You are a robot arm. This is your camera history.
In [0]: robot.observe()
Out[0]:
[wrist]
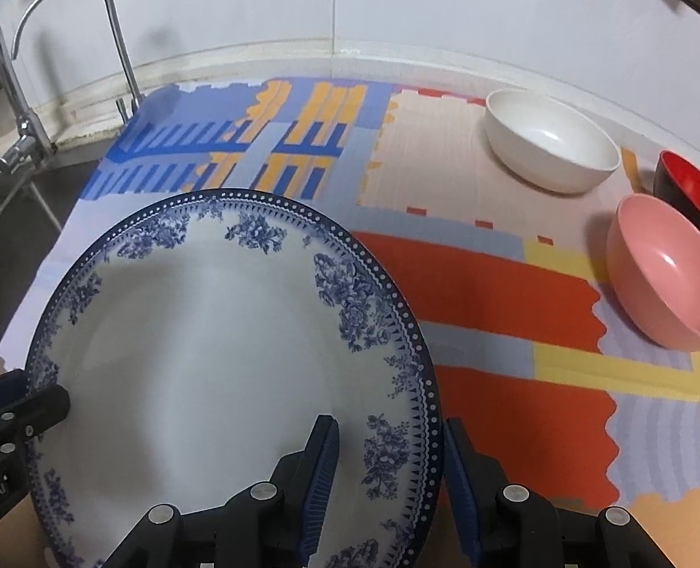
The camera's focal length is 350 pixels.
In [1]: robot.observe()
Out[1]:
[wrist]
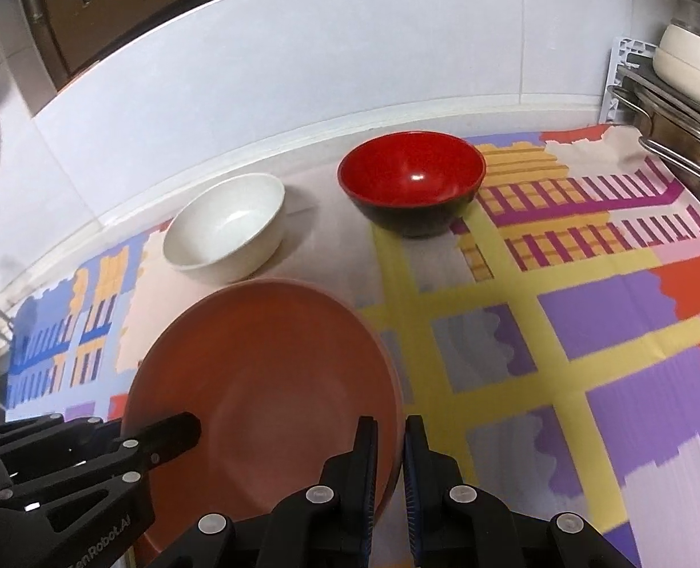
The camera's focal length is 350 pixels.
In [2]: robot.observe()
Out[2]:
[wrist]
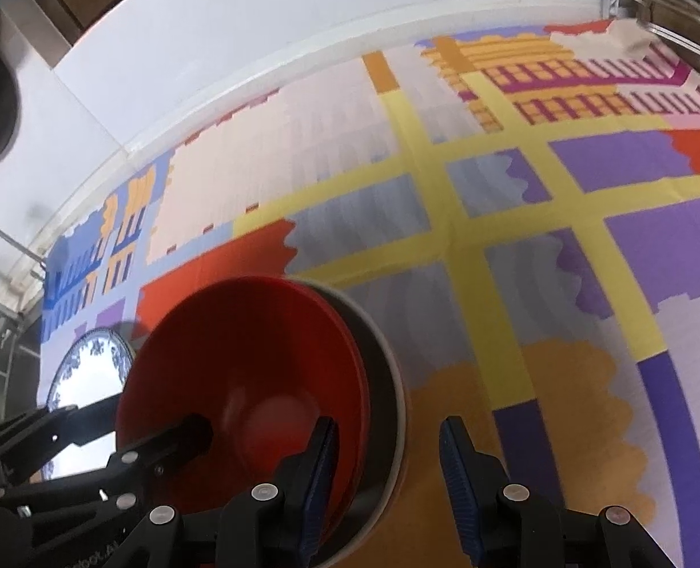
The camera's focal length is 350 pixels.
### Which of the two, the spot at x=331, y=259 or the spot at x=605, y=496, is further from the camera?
The spot at x=331, y=259.

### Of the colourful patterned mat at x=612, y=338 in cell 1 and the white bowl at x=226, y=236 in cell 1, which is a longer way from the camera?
The white bowl.

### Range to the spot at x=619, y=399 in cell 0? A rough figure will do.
161 mm.

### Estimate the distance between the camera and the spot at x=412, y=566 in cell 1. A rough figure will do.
148 mm.

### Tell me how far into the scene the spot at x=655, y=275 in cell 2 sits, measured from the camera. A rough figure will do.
155 mm.

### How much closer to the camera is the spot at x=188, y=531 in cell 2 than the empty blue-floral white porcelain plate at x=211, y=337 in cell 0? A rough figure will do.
97 mm.

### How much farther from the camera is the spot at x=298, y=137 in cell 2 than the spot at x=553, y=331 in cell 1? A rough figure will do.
110 mm.

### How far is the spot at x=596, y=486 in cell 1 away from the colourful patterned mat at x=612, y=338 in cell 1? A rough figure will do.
112 mm.

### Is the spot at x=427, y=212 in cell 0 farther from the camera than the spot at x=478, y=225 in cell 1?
No.

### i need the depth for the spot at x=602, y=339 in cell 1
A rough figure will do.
208 mm.

